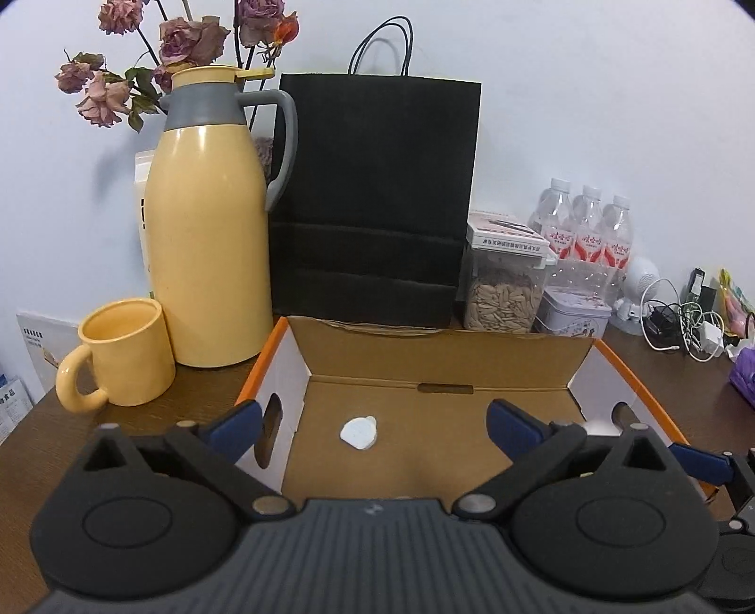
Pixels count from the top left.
* **distance between the white plastic bottle at (551, 220) and the small white bottle cap at (360, 431):** 16.8 inches.
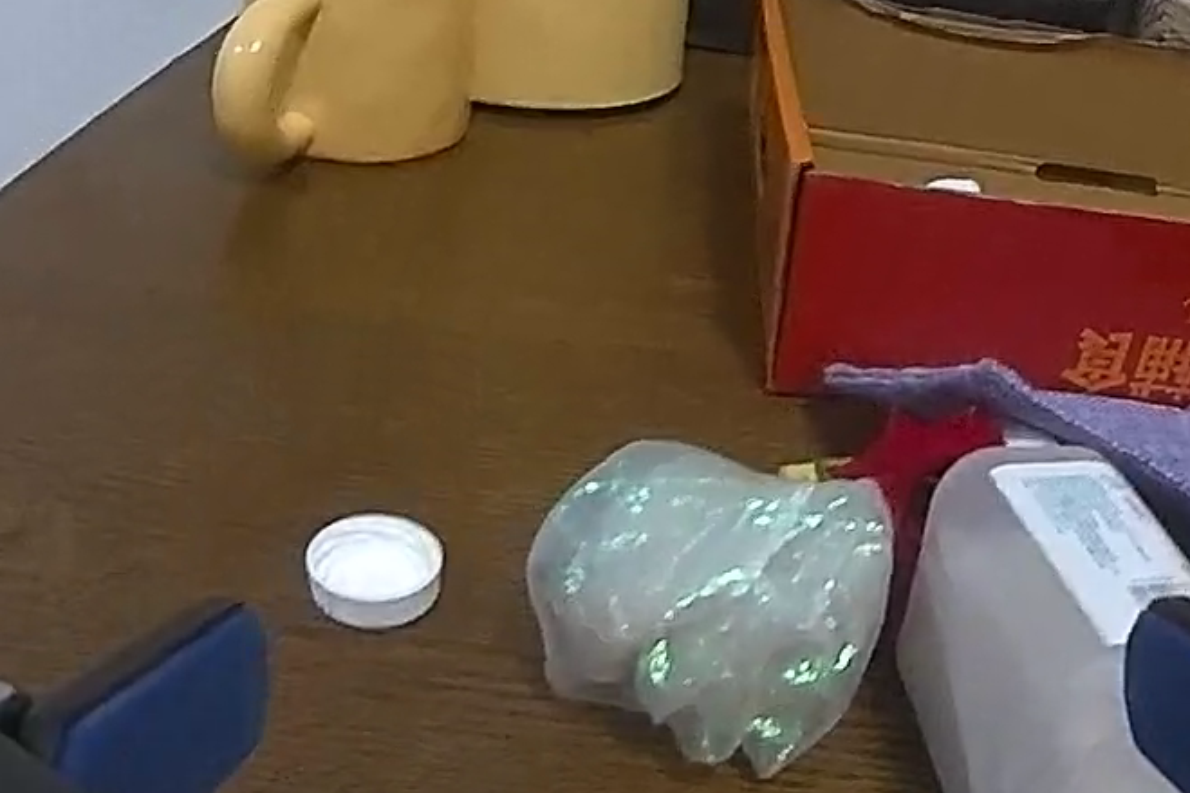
* **distance between the red cardboard box at (1163, 224) and the yellow mug at (342, 62):** 12.0 inches.
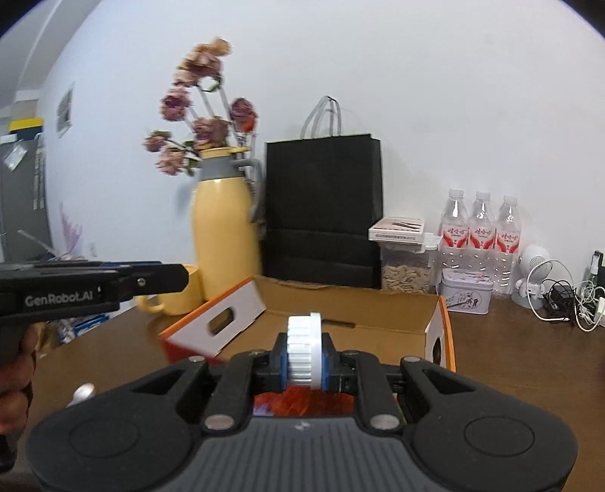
* **distance between the mug at (177, 303) and the ribbed white cap at (303, 328):** 18.4 inches.
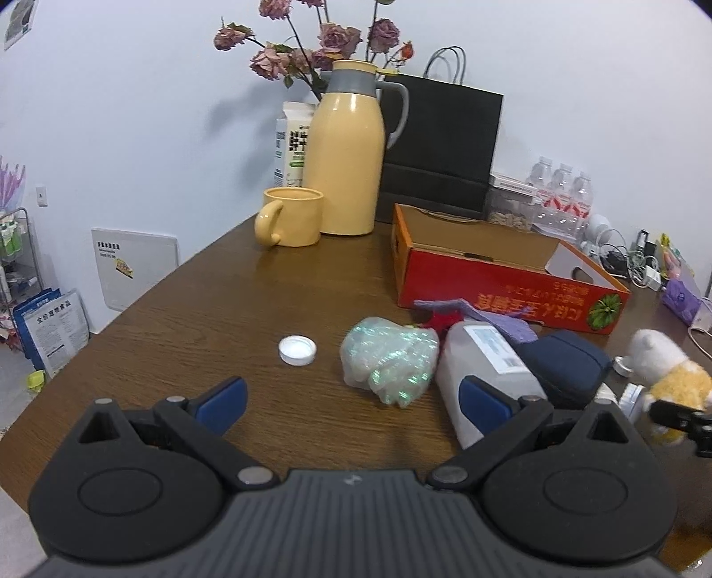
* **distance between the red cardboard box at (505, 270) and the yellow mug at (288, 219):** 12.2 inches.
